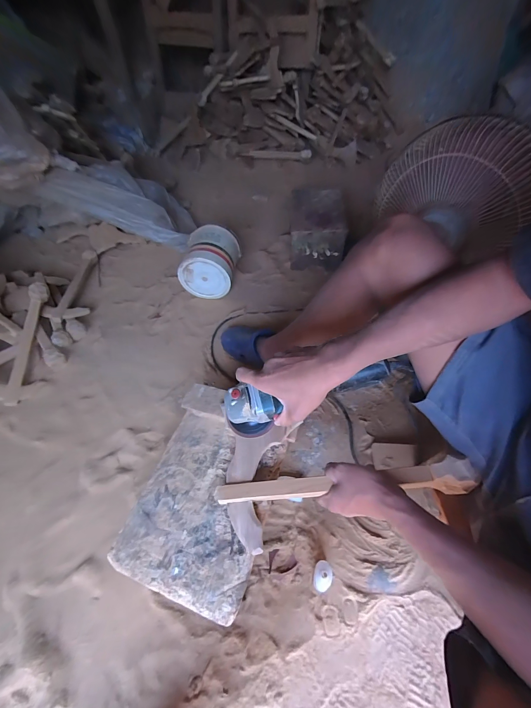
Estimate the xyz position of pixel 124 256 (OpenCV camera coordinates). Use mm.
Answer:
(-570, -393, 1172)

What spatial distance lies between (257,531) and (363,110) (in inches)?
78.41

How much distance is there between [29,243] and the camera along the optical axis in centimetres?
111.7

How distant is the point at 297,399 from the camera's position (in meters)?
0.39

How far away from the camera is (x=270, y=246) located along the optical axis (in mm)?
1224

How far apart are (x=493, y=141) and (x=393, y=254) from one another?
266 mm

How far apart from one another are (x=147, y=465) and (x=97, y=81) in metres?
1.92

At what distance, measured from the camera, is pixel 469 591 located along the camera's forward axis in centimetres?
26.9

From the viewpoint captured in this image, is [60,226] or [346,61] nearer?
[60,226]

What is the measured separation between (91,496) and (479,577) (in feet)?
2.24

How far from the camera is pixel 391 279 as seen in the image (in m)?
0.42

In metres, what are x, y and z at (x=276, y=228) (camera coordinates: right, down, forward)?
(0.048, -0.554, 1.288)

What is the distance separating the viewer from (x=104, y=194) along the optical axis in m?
1.04

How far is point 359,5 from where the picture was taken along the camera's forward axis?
138.0 cm

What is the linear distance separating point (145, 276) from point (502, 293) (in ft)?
3.57

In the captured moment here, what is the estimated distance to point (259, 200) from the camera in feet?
4.75

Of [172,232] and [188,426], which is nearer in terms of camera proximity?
[188,426]

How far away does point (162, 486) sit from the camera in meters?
0.49

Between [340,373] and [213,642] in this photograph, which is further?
[213,642]

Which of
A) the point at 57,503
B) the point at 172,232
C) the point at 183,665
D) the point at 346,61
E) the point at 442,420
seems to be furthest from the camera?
the point at 346,61

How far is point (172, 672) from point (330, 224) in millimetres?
1176

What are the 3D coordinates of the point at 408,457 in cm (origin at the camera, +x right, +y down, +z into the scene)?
(31.6, 22.9, 64.4)

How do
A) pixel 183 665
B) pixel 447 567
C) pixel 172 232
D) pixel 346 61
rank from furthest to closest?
pixel 346 61 → pixel 172 232 → pixel 183 665 → pixel 447 567
